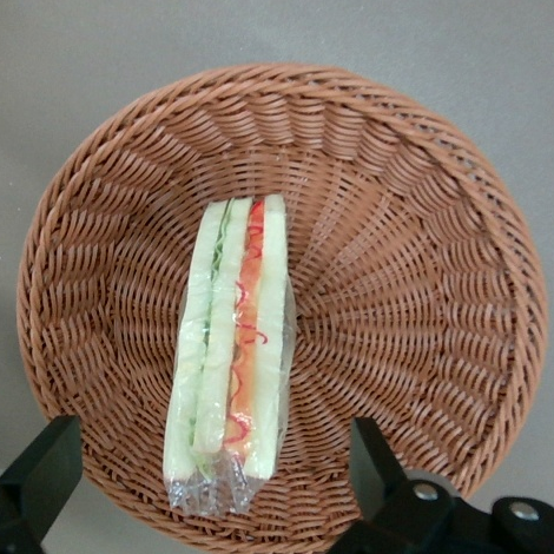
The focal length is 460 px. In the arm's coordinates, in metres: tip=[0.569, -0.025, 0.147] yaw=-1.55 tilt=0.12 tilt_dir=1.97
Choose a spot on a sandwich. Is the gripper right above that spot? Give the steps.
Sandwich: pixel (231, 347)
Going straight down, the gripper lands at: (235, 375)
Gap right in the image ≈ -0.004 m
Gap up in the image ≈ 0.009 m
Image right, in the arm's axes = (cos(yaw), sin(yaw)) = (cos(-1.55), sin(-1.55)) = (0.021, -1.000)
Image up, in the arm's axes = (-sin(yaw), cos(yaw)) = (1.000, 0.021)
Move = gap right × image right + gap up × image up = -0.004 × (0.021, -1.000) + 0.009 × (1.000, 0.021) = (0.009, 0.004) m
New position = tip + move = (0.569, -0.025) + (0.009, 0.004) = (0.578, -0.021) m
Length of the move = √(0.009² + 0.004²) = 0.010 m
Lined up (within 0.02 m)? 0.010 < 0.02, so yes
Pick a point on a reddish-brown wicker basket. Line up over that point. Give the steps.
Reddish-brown wicker basket: pixel (103, 235)
Going straight down, the gripper lands at: (235, 375)
Gap right in the image ≈ -0.094 m
Gap up in the image ≈ 0.052 m
Image right, in the arm's axes = (cos(yaw), sin(yaw)) = (cos(-1.55), sin(-1.55)) = (0.021, -1.000)
Image up, in the arm's axes = (-sin(yaw), cos(yaw)) = (1.000, 0.021)
Move = gap right × image right + gap up × image up = -0.094 × (0.021, -1.000) + 0.052 × (1.000, 0.021) = (0.050, 0.095) m
New position = tip + move = (0.569, -0.025) + (0.050, 0.095) = (0.619, 0.070) m
Length of the move = √(0.050² + 0.095²) = 0.107 m
Lined up to begin with (within 0.02 m)? 0.107 ≥ 0.02, so no
